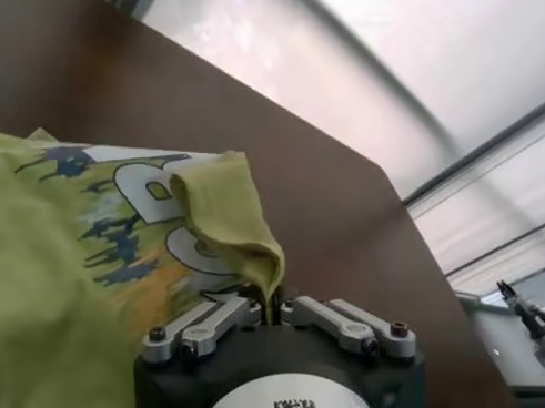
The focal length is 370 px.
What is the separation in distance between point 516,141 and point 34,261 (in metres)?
1.38

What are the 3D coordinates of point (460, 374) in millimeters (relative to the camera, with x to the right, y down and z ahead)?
(268, 244, 532)

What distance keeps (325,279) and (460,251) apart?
167.4cm

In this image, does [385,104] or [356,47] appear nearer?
[356,47]

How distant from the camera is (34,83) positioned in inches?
11.22

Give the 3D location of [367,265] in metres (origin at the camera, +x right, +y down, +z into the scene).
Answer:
(0.132, 0.085, 0.513)

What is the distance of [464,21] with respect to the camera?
825 millimetres

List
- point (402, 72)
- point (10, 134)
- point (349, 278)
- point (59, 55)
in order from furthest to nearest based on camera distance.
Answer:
point (402, 72), point (349, 278), point (59, 55), point (10, 134)

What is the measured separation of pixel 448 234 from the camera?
1669mm

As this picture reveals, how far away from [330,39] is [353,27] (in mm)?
53

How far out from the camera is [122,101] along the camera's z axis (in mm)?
348

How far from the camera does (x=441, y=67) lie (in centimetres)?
91.6

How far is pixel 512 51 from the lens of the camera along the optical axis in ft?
3.01

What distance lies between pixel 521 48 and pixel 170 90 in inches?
36.10

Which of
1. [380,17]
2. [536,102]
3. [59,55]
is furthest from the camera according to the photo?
[536,102]

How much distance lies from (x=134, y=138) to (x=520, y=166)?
1.41 m

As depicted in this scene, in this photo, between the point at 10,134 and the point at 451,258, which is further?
the point at 451,258

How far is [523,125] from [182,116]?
1164mm

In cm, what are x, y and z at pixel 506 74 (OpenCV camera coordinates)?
(61.1, -33.7, 98.0)

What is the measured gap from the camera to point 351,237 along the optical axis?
523 millimetres

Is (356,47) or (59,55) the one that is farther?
(356,47)

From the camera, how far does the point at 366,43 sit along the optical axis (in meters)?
0.82

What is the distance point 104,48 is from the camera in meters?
0.38
